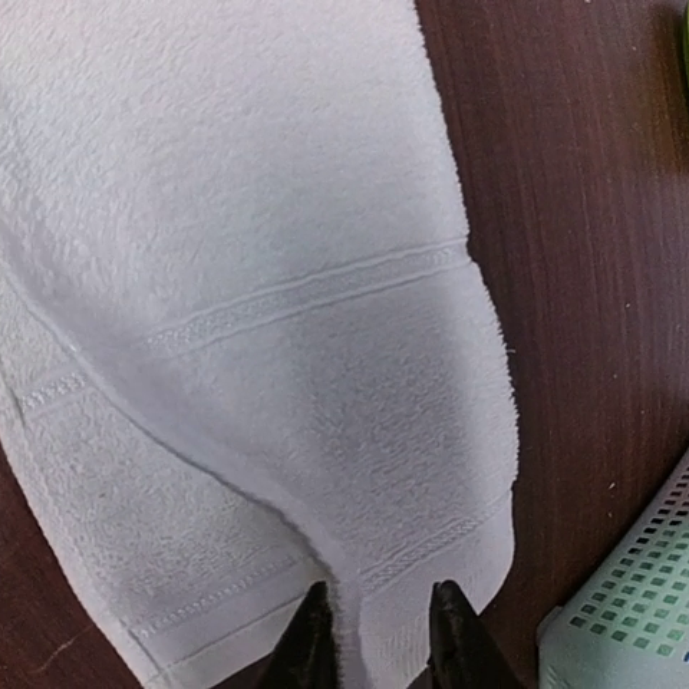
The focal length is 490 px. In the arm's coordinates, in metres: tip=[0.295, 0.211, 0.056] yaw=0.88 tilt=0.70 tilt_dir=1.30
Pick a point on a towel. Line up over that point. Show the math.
Towel: at (210, 194)
Where the gripper would land: (301, 533)
Offset right in the picture: about -0.017 m
Offset up in the picture: about 0.085 m
Picture right, in the arm's axes = (cos(yaw), sin(yaw)) = (cos(0.88), sin(0.88)) = (0.637, 0.771)
Picture up, in the arm's axes = (-sin(yaw), cos(yaw)) = (-0.771, 0.637)
Move = offset right * picture right + offset up * picture up = -0.017 * (0.637, 0.771) + 0.085 * (-0.771, 0.637) = (-0.076, 0.041) m
Goal = tip + move = (0.295, 0.211) + (-0.076, 0.041) = (0.219, 0.252) m
Distance to move = sqrt((-0.076)^2 + 0.041^2) = 0.086 m
Already lined up (within 0.02 m)? 0.086 >= 0.02, so no
